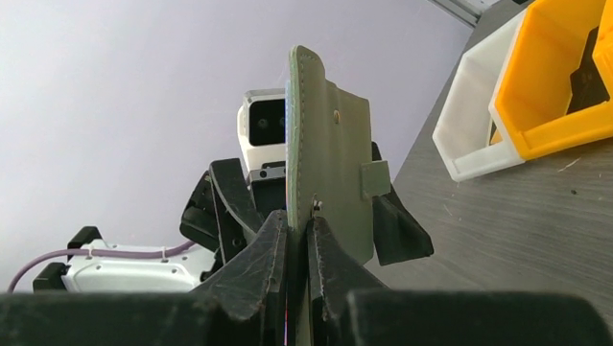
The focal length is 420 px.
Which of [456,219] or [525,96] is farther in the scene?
[456,219]

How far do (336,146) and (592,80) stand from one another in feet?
1.247

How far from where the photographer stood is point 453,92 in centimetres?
55.9

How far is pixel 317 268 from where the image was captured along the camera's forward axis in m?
0.092

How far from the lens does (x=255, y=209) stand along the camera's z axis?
0.924ft

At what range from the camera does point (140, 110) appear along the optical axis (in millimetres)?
821

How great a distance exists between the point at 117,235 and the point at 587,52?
0.824 metres

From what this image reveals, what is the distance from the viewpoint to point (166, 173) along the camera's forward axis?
83.7 centimetres

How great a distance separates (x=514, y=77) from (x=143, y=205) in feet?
2.293

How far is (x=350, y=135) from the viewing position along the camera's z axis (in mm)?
173

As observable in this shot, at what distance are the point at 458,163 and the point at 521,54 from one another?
0.477ft

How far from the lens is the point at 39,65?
789mm

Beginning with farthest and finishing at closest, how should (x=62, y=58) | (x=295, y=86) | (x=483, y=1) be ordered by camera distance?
(x=483, y=1) → (x=62, y=58) → (x=295, y=86)

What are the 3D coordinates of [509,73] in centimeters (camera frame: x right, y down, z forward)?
(21.5, -10.5, 43.5)

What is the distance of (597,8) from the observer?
42.3cm

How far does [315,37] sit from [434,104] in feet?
0.916

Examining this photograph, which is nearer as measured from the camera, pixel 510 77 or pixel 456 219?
pixel 510 77

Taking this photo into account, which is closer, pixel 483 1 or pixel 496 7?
pixel 496 7

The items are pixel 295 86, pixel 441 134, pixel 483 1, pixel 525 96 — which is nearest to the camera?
pixel 295 86

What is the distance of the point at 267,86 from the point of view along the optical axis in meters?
0.851

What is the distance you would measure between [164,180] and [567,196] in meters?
0.697

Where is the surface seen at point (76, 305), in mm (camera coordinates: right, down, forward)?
(-19, 11, 33)

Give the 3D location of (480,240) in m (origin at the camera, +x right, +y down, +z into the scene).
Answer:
(0.200, 0.077, 0.475)
